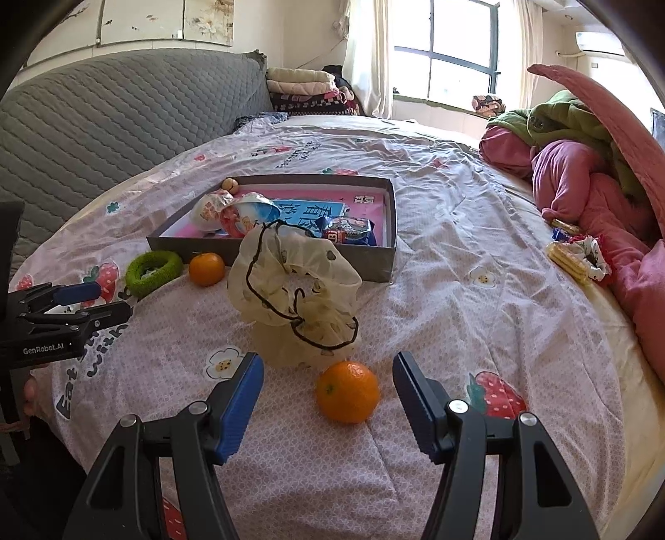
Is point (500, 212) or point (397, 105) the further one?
point (397, 105)

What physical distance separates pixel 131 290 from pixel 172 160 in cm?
76.5

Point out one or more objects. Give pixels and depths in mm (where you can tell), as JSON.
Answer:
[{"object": "grey quilted headboard", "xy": [125, 121]}, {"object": "cream scrunchie", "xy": [297, 287], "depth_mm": 186}, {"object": "green fuzzy ring", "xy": [153, 267]}, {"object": "grey shallow box", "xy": [374, 254], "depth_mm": 225}]

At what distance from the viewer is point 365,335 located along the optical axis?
195mm

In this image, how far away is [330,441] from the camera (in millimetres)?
136

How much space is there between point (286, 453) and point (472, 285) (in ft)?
0.772

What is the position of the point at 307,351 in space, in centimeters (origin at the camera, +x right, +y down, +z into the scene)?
(-1.4, 3.9, 16.1)

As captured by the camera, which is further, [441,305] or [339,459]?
[441,305]

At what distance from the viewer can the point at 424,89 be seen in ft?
7.668

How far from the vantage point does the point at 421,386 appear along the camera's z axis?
0.084 m

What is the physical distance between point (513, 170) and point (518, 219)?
19.52 inches

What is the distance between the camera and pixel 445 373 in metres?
0.162

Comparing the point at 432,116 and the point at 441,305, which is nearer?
the point at 441,305

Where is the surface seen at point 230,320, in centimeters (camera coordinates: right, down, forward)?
(-8.4, 2.5, 20.4)

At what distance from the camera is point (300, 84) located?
1.425 m

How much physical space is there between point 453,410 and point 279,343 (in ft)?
0.401

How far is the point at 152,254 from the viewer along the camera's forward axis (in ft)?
0.836

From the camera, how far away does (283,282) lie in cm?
18.1
